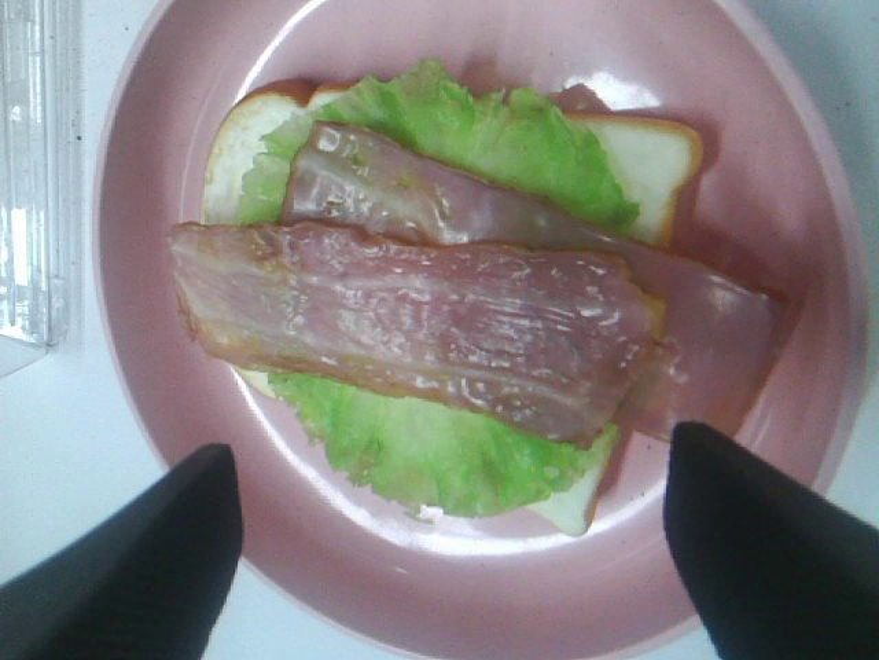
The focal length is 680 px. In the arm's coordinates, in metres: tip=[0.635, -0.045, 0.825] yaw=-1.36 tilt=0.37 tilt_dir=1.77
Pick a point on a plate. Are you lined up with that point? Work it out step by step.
Plate: at (504, 587)
Going straight down, the gripper lands at: (511, 367)
Offset right in the picture ≈ -0.003 m
Offset up in the picture ≈ -0.084 m
Picture right, in the arm's axes = (cos(yaw), sin(yaw)) = (cos(-1.36), sin(-1.36)) = (0.209, -0.978)
Picture up, in the arm's axes = (-sin(yaw), cos(yaw)) = (0.978, 0.209)
Move = offset right × picture right + offset up × picture up = -0.003 × (0.209, -0.978) + (-0.084) × (0.978, 0.209) = (-0.083, -0.015) m
Target = tip + move = (0.635, -0.045) + (-0.083, -0.015) = (0.552, -0.060) m
Distance to move = √((-0.083)² + (-0.015)²) = 0.084 m
Lined up (within 0.02 m)? 0.084 ≥ 0.02, so no
